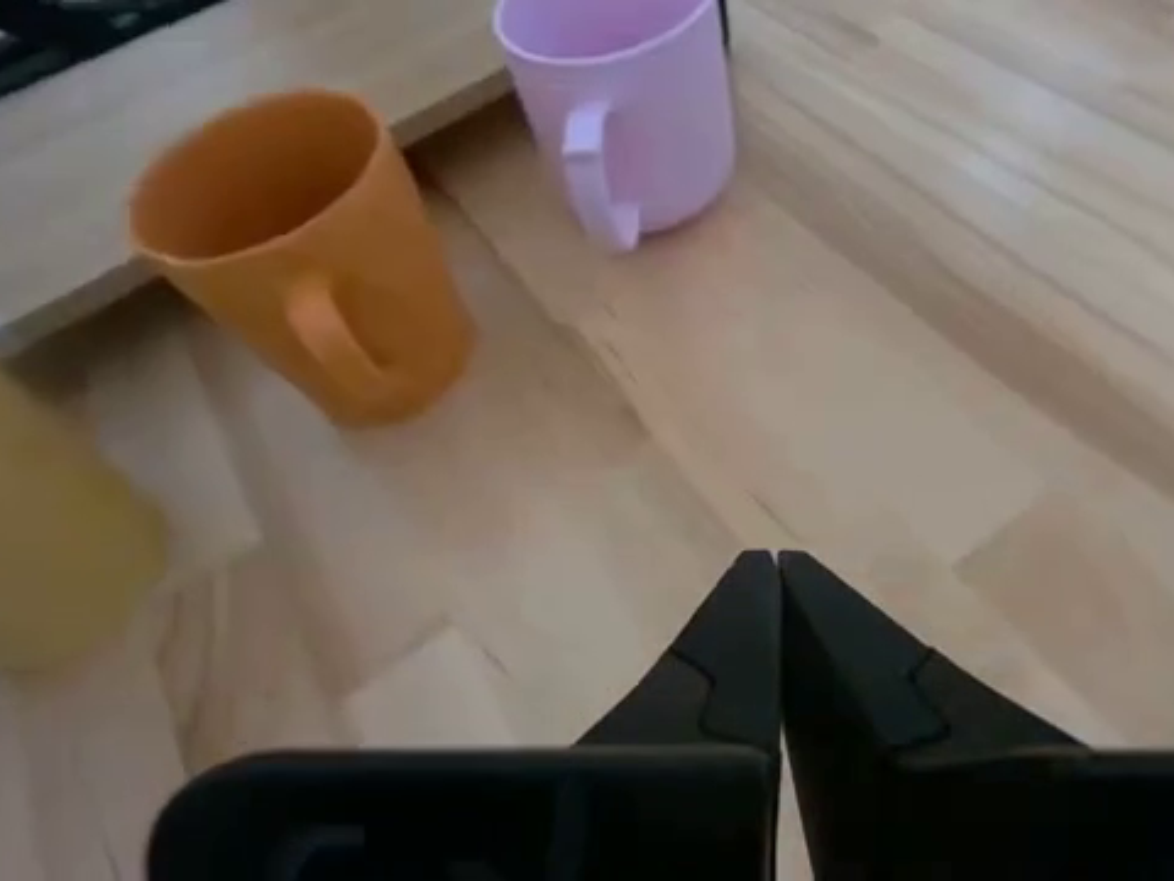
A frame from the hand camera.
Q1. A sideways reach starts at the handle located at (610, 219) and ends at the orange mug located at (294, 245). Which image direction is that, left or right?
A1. Left.

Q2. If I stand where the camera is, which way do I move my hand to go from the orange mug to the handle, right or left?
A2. Right.

